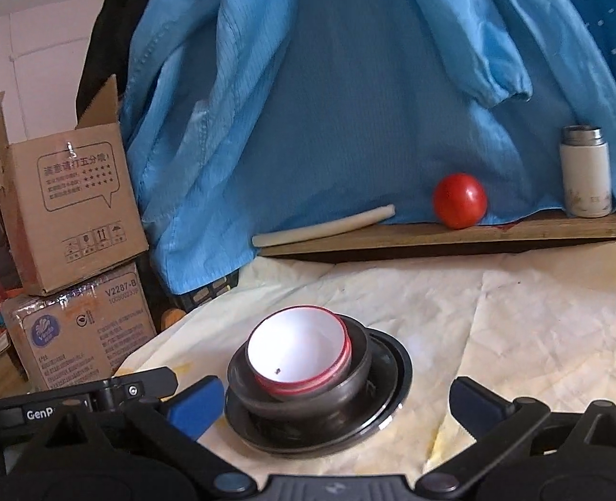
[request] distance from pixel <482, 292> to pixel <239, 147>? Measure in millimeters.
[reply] 380 mm
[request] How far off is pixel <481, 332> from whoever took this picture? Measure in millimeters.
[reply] 318 mm
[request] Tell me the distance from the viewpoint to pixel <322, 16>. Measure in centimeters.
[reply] 45.1 cm
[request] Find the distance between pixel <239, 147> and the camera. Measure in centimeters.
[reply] 49.1 cm
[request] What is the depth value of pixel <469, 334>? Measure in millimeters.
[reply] 322 mm
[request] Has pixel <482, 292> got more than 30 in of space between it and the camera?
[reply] no
